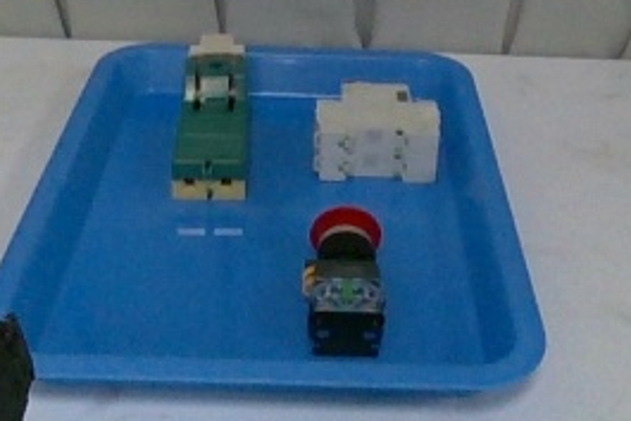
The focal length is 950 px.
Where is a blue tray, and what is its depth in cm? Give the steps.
Location: (136, 284)
Edge pixels: (25, 212), (513, 225)
Size in pixels = √((513 − 25)² + (225 − 212)²) = 488 px
Real size ≈ 26.1 cm
Distance from the camera = focal length × real size / size in pixels = 950 × 26.1 / 488 = 50.8 cm
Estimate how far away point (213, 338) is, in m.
0.473
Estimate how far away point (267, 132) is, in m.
0.642
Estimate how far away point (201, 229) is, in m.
0.551
